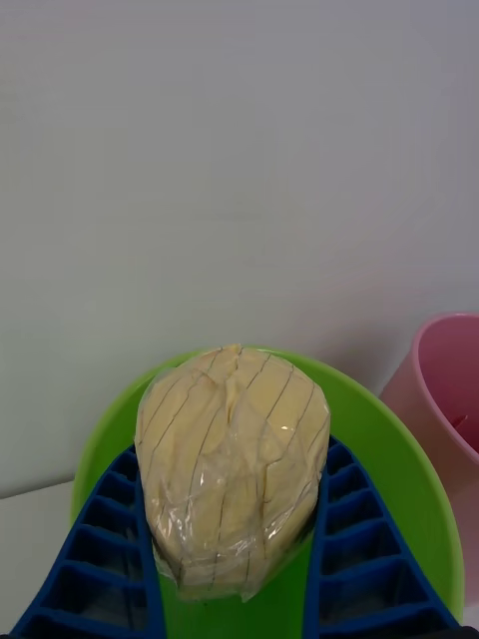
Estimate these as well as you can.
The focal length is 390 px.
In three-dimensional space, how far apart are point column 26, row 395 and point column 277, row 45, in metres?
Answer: Approximately 0.295m.
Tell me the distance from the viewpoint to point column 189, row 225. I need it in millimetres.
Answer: Approximately 265mm.
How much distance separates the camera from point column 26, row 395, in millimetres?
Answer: Approximately 303mm.
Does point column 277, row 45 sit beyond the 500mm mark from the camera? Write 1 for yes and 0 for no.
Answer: 0
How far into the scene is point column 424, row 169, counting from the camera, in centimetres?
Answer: Approximately 30.9cm.
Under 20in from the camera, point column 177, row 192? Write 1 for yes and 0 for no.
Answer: 1
